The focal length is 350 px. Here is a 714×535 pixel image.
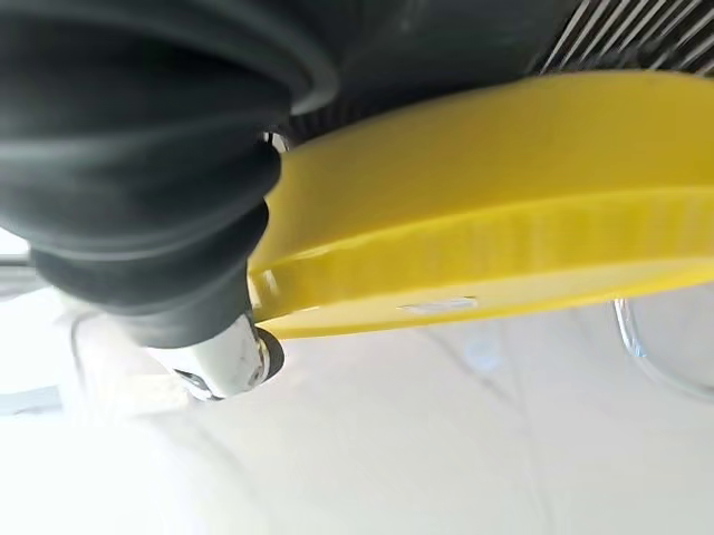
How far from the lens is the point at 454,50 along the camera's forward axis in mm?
85

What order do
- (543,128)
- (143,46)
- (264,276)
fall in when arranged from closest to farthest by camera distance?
1. (143,46)
2. (543,128)
3. (264,276)

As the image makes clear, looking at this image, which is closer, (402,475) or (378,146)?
(378,146)

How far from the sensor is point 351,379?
56.0 centimetres

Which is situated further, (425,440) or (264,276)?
(425,440)

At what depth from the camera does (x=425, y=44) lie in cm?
8.3

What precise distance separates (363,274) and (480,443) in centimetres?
53.3

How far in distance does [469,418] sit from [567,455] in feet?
0.454

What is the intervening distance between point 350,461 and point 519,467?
248 millimetres

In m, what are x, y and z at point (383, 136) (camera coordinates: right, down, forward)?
(0.010, -0.036, 0.083)

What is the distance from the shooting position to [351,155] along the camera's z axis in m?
0.084

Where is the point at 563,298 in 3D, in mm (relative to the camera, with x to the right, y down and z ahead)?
(159, 7, 250)

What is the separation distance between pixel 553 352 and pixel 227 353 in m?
0.528

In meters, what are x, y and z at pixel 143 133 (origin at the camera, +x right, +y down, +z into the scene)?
(-0.024, -0.019, 0.043)

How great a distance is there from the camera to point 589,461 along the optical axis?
0.492 metres

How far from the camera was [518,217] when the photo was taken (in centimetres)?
6.8

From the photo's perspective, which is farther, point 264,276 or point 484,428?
point 484,428

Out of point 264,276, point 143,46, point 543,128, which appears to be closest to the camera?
point 143,46

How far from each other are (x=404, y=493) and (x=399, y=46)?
1.942 feet

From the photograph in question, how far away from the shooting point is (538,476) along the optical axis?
508mm

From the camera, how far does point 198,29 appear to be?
0.043 meters

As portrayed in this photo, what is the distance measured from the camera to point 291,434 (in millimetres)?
587
